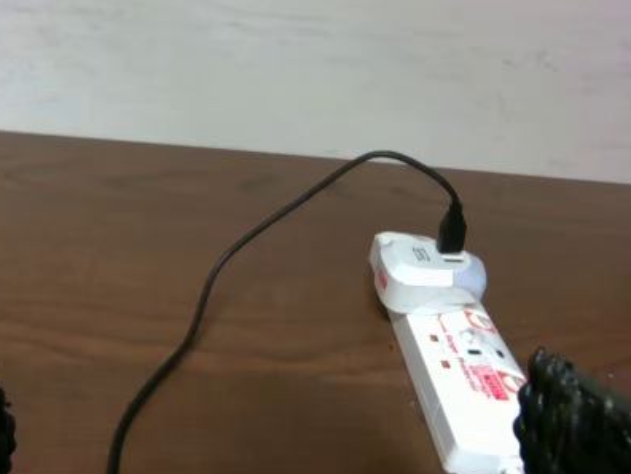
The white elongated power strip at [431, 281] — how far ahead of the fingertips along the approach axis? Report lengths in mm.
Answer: 225 mm along the approach axis.
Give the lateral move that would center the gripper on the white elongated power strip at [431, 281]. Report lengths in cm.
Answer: Probably 11.5 cm to the right.
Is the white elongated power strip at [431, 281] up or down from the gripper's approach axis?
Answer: Move the gripper down.
